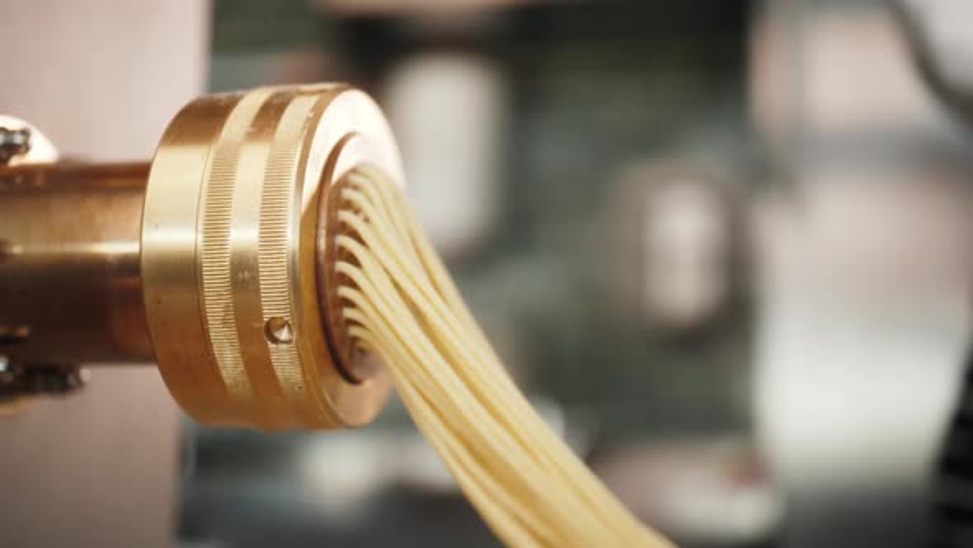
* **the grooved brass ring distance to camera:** 26 cm.
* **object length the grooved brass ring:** 8 cm.
